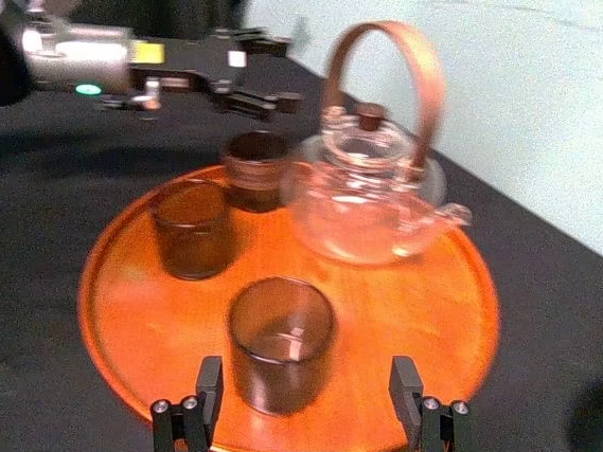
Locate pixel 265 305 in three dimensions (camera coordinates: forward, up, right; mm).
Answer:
(279, -54, -24)

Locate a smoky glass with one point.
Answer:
[281, 344]

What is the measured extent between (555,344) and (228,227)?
0.270 meters

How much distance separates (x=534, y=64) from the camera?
17.15 inches

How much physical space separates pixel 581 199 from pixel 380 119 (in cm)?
24.1

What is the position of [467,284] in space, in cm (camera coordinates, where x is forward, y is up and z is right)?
(35.9, -5.0, 14.3)

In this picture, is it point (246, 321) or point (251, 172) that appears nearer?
point (246, 321)

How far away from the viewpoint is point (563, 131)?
0.425 metres

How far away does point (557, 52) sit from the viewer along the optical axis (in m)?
0.414

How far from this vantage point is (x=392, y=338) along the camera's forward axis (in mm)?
310

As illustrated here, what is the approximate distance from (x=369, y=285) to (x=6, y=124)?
53.8 cm

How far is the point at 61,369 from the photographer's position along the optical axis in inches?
10.83

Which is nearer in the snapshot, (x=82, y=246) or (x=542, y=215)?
(x=82, y=246)

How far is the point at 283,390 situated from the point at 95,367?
138mm

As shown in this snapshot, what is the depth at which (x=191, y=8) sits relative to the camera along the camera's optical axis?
37.31 inches

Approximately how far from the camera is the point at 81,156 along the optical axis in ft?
1.656

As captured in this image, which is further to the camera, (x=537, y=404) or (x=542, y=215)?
(x=542, y=215)

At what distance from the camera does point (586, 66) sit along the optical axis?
393mm
